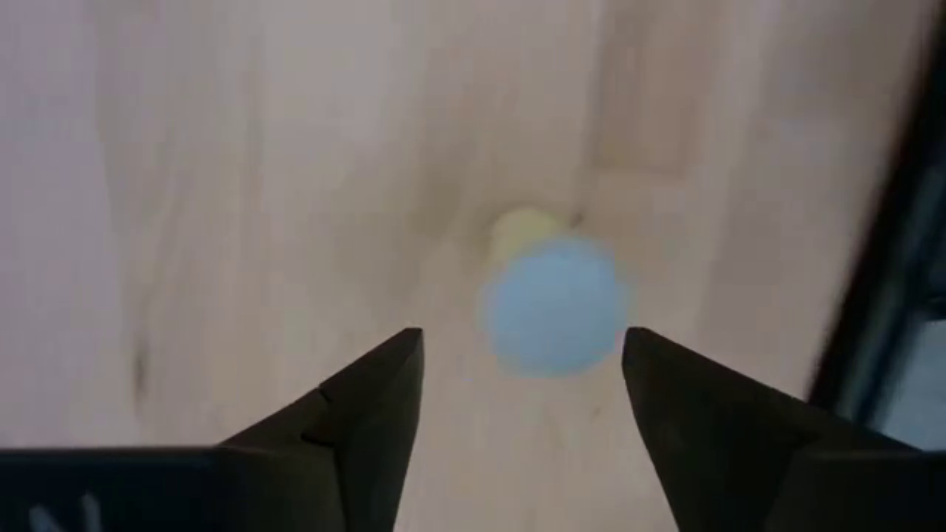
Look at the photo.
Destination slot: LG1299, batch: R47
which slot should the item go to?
It should go to slot LG1299.
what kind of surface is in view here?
It's a light, wood-grained surface.
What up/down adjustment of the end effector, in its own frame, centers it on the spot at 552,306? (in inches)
up 0.7
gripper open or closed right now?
The gripper is open.
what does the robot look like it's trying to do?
Probably picking up or placing the round light-blue object
